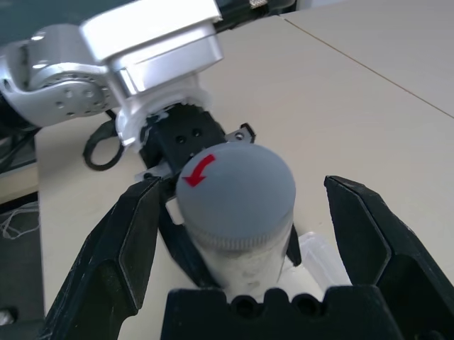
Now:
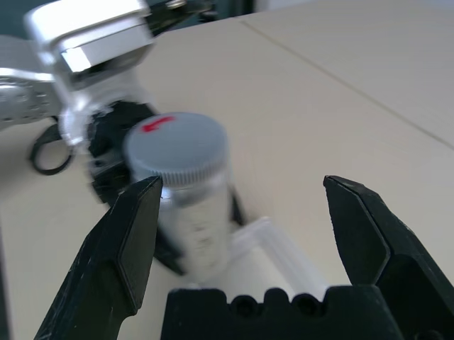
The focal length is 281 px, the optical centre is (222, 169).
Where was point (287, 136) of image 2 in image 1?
[337, 145]
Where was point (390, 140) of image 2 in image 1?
out of view
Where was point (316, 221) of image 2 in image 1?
hidden
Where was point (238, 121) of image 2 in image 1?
[285, 126]
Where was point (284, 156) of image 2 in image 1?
[333, 166]
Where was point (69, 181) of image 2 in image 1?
[115, 178]
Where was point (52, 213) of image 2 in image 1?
[98, 208]
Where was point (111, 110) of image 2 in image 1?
[166, 115]
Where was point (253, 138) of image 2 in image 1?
[300, 145]
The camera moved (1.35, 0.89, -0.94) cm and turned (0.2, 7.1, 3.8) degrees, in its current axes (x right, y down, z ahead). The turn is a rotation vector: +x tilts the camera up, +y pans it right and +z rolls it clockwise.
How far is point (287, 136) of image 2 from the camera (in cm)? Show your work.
Match in image 1: (337, 145)
Lens distortion: small
Without the rotation = (337, 145) rotated by (-0.2, -7.1, -3.8) degrees = (296, 141)
Shift in x = 296 − 287 = 9 px, too small to triangulate
Depth ≈ 45.3 cm
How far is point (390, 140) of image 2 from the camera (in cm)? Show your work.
Match in image 1: out of view, so can't triangulate
Depth ≈ 44.4 cm
